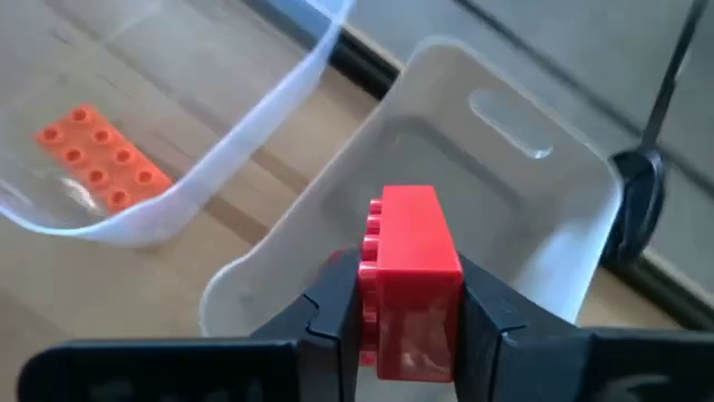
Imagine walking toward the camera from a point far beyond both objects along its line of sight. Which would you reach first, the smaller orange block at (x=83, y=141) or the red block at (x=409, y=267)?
The smaller orange block.
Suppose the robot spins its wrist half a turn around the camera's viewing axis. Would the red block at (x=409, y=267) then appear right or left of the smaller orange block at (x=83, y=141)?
Left.
